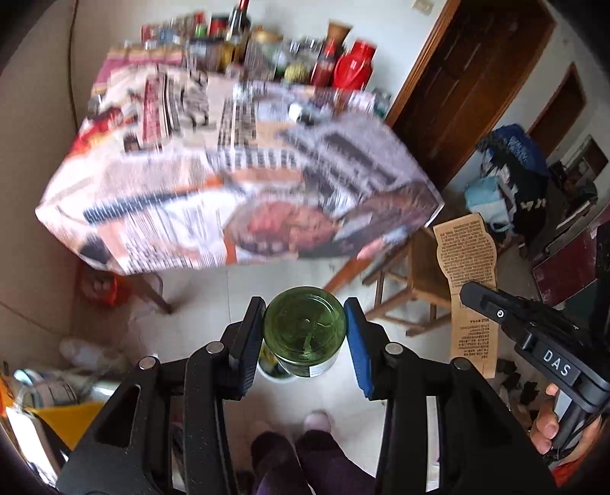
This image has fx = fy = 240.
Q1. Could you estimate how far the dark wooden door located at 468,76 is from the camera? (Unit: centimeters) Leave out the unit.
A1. 106.7

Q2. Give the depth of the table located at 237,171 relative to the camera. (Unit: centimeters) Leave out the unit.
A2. 32.9

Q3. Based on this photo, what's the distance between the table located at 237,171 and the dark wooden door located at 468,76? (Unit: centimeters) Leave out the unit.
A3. 189.3

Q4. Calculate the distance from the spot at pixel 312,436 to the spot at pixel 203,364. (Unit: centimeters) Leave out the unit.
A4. 86.9

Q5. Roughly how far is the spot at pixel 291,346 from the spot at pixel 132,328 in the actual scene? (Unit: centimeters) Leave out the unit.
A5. 100.8

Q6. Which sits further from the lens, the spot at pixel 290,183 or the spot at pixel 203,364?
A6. spot at pixel 290,183

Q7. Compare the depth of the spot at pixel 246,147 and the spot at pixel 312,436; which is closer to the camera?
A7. spot at pixel 246,147

